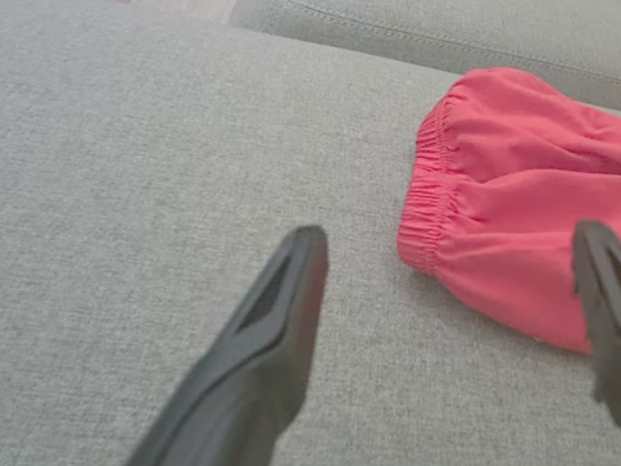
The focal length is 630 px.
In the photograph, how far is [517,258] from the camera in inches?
8.77

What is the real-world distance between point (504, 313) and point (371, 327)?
0.050 meters

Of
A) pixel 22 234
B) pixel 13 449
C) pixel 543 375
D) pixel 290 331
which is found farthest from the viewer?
pixel 22 234

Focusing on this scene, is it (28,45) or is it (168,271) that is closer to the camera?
(168,271)

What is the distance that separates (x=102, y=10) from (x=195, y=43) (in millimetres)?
72

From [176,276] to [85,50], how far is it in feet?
0.623

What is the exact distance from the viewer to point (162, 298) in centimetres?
23.6

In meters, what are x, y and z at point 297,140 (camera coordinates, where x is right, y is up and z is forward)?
(-0.006, 0.047, 0.322)

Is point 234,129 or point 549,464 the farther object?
point 234,129

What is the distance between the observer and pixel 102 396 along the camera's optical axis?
0.208m

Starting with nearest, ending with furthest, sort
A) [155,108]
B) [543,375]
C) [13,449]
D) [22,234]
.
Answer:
[13,449], [543,375], [22,234], [155,108]

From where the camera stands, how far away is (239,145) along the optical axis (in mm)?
312

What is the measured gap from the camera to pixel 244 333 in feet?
0.284

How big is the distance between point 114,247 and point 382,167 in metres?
0.127

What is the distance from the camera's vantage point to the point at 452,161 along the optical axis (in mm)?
293

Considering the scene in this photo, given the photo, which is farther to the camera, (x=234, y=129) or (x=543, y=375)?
(x=234, y=129)

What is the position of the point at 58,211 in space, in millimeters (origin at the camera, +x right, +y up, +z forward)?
(-94, 9, 264)

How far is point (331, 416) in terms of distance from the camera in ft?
0.684

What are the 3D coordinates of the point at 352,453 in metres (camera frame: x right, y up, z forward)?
(0.013, -0.068, 0.200)

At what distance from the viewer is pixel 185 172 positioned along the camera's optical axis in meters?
0.291

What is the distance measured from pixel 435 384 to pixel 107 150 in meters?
0.177

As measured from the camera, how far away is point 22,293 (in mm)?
233

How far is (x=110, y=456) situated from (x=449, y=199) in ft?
0.463
